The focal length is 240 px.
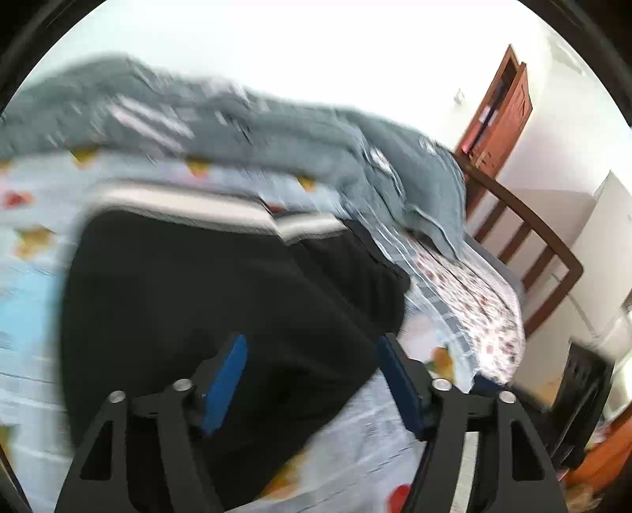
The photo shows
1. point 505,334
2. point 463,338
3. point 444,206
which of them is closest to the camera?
point 463,338

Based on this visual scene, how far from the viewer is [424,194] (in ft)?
1.970

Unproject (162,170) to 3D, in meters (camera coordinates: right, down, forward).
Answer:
(-0.274, -0.187, 0.352)

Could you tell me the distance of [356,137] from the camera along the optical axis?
53.8 centimetres

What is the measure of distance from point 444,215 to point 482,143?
1.029 meters

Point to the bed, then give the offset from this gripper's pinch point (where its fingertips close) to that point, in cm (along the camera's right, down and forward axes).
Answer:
[466,293], offset (34.4, 0.9, 33.5)

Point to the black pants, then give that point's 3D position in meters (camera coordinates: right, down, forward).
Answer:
[222, 316], at (-0.071, 0.033, 0.179)

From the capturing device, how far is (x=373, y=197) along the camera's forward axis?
61.2 cm

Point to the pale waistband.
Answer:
(189, 205)

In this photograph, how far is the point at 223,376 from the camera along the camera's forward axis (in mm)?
83

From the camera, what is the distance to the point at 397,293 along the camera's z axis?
1.028 ft

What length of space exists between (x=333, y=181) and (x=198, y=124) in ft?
1.141

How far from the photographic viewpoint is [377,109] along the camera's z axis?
81.1 centimetres

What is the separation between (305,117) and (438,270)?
45.4cm

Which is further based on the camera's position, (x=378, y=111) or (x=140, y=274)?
(x=378, y=111)

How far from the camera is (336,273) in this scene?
0.954 ft

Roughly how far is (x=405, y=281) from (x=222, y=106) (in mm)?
462

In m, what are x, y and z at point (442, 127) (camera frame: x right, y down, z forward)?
(0.711, -0.802, 1.018)

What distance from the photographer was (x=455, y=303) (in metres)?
0.403

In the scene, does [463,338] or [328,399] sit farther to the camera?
[463,338]
